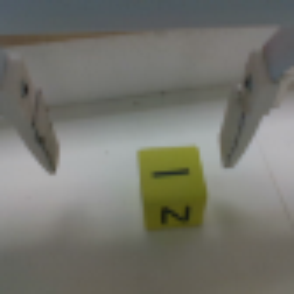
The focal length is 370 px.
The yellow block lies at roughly 19.5 cm from the camera.
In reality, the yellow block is 3.3 cm wide.
